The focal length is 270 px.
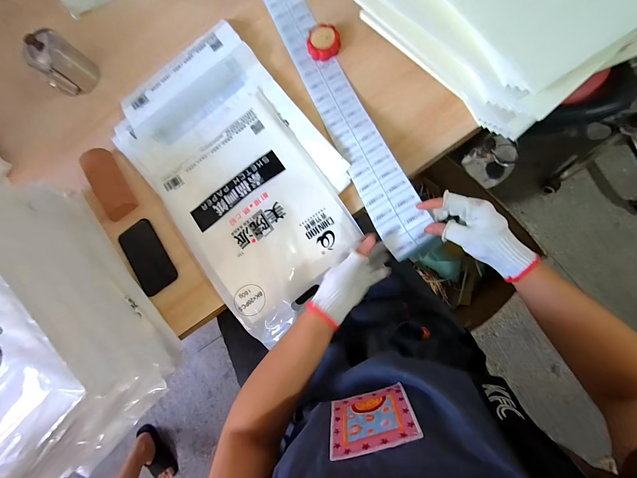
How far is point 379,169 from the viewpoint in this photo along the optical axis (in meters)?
0.467

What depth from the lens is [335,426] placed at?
0.266m

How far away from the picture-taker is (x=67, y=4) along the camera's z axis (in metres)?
0.636

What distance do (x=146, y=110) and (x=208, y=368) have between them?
1.198 meters

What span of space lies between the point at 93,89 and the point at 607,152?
1.759 metres

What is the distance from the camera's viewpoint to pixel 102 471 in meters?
1.341

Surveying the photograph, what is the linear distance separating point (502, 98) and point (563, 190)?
3.675 feet

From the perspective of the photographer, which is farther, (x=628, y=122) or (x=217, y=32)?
(x=628, y=122)

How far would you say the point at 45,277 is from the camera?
409 millimetres

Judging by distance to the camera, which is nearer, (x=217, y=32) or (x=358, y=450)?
(x=358, y=450)

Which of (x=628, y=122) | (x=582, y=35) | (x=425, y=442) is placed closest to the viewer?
(x=425, y=442)

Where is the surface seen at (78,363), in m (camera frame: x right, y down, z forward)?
(-0.303, 0.157, 0.344)

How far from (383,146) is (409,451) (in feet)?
1.401

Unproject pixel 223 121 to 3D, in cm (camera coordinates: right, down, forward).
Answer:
(-19.5, -24.2, 55.9)

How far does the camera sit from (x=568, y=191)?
1.166m

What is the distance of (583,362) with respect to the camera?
0.333 meters

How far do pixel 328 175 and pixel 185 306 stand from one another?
14.61 inches

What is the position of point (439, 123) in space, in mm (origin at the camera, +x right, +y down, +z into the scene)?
(221, -212, 497)

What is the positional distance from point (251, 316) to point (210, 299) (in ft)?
0.299

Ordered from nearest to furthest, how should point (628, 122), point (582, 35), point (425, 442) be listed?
point (425, 442), point (582, 35), point (628, 122)

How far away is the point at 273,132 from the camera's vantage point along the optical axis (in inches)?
20.99

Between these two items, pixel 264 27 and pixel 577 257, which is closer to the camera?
pixel 264 27

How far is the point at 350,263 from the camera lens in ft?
1.308
